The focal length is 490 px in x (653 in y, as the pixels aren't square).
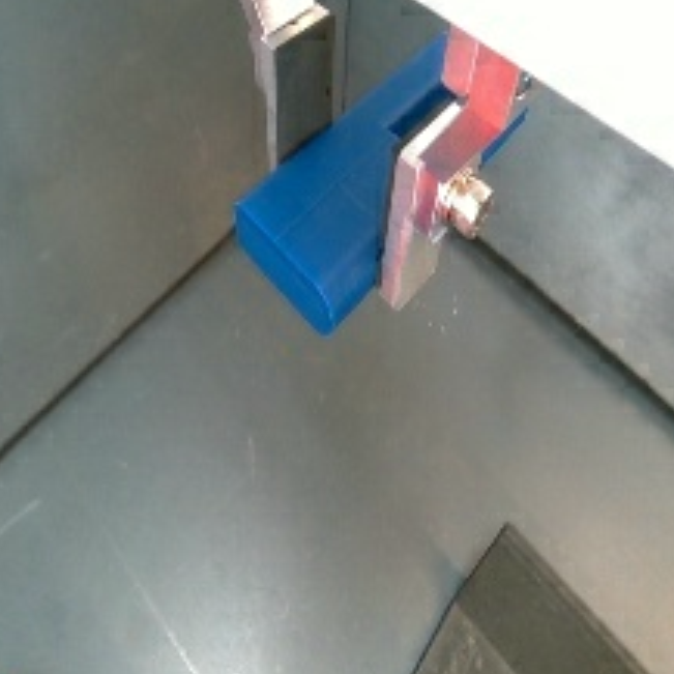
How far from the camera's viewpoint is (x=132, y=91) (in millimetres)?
263

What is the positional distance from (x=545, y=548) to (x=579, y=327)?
10.8cm

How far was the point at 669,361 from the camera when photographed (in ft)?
0.920

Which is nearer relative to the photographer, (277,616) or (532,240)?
(277,616)

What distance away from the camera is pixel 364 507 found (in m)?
0.259

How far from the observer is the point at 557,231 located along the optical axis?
0.299 meters

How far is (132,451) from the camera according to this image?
261 mm

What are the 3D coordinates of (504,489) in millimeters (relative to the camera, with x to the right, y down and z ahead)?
(91, 62, 268)

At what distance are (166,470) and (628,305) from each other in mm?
270

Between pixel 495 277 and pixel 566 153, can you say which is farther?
pixel 495 277

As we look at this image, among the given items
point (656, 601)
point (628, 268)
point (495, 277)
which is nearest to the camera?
point (656, 601)

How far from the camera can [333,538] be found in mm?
252

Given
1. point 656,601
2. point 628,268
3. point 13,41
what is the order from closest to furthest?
point 13,41
point 656,601
point 628,268

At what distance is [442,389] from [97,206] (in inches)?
8.27

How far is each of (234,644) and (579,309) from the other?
0.783ft

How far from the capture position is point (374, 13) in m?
0.336

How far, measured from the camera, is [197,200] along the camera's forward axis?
29.5 cm

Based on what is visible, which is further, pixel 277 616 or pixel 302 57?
pixel 277 616

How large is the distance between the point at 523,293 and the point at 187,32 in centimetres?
23.9

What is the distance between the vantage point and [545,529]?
0.261 meters

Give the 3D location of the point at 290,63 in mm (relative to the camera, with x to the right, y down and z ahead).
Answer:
(-13, -58, 134)

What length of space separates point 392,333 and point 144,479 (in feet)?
0.507

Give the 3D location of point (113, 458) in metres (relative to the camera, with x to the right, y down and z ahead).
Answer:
(-0.121, 0.049, 0.259)
